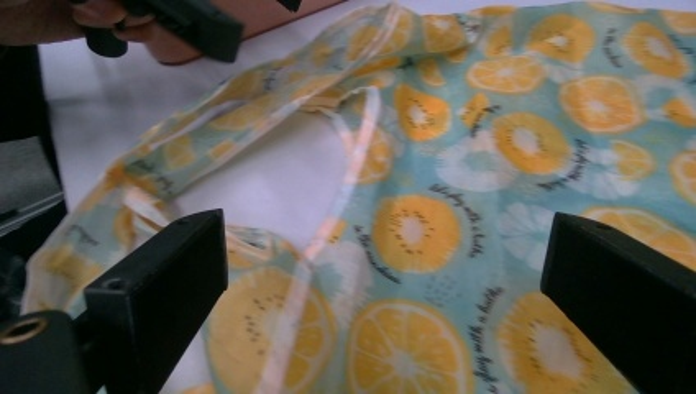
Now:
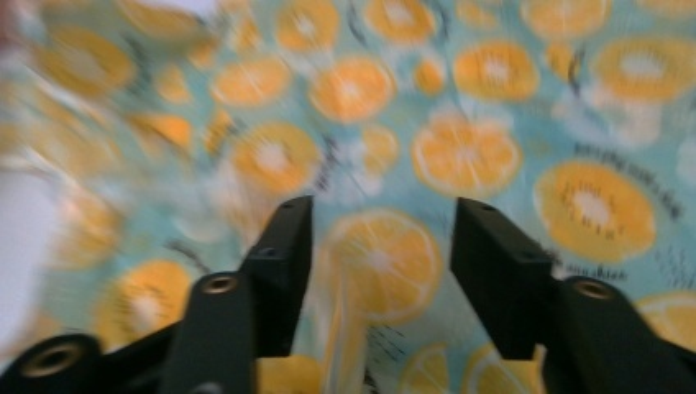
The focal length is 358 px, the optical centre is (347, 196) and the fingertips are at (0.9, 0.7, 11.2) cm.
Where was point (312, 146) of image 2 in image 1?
[563, 142]
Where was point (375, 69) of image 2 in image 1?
[626, 93]
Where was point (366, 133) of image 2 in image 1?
[615, 144]
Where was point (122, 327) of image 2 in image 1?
[394, 234]
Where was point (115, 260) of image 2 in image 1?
[391, 185]
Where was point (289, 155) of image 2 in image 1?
[542, 144]
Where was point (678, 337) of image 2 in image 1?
out of view
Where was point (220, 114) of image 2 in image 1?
[478, 96]
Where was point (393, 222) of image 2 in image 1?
[649, 221]
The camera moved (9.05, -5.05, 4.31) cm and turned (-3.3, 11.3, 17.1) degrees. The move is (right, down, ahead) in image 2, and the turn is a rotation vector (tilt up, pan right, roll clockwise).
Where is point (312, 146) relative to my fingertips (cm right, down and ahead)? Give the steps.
Same point in image 1: (563, 142)
Lens distortion: small
Without the rotation = (563, 142) rotated by (3.3, -11.3, -17.1) degrees = (453, 79)
Parallax in x = 453 - 312 = 141 px
Pixels from centre = 453 - 347 = 106 px
Depth = (focal length * move right - pixels from centre * move ahead) / parallax = (358 * 9.05 - 106 * 4.31) / 141 = (3239.9 - 456.86) / 141 = 2783.04 / 141 = 19.7 cm
Right of the camera = (x - centre x) * depth / focal length = (312 - 347) * 19.7 / 358 = -1.9 cm
Down from the camera = (y - centre y) * depth / focal length = (146 - 196) * 19.7 / 358 = -2.8 cm
Offset = (right, down, depth) - fingertips = (-1.9, -2.8, 19.7) - (0.9, 0.7, 11.2) = (-2.8, -3.5, 8.5) cm
Between the fingers? no
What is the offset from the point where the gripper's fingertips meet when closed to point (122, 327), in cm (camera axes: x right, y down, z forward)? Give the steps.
Same point in image 1: (394, 234)
Lens distortion: small
Without the rotation = (394, 234) rotated by (3.3, -11.3, -17.1) degrees = (330, 208)
Parallax in x = 330 - 122 = 208 px
Pixels from centre = 330 - 347 = -17 px
Depth = (focal length * move right - pixels from centre * move ahead) / parallax = (358 * 9.05 - (-17) * 4.31) / 208 = (3239.9 - (-73.27)) / 208 = 3313.17 / 208 = 15.9 cm
Right of the camera = (x - centre x) * depth / focal length = (122 - 347) * 15.9 / 358 = -10.0 cm
Down from the camera = (y - centre y) * depth / focal length = (327 - 196) * 15.9 / 358 = 5.8 cm
Offset = (right, down, depth) - fingertips = (-10.0, 5.8, 15.9) - (0.9, 0.7, 11.2) = (-10.9, 5.1, 4.7) cm
Between the fingers? no
